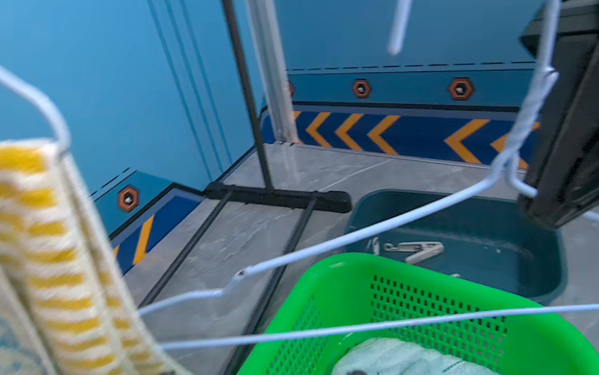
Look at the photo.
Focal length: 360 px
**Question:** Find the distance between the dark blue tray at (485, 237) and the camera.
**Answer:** Maybe 55.6 centimetres.

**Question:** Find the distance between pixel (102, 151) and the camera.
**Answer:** Maybe 56.8 centimetres.

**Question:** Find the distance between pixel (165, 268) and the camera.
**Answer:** Maybe 62.5 centimetres.

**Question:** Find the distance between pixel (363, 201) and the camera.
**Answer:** Maybe 57.8 centimetres.

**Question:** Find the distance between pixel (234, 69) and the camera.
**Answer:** Maybe 81.4 centimetres.

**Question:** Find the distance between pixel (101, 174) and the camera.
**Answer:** Maybe 57.0 centimetres.

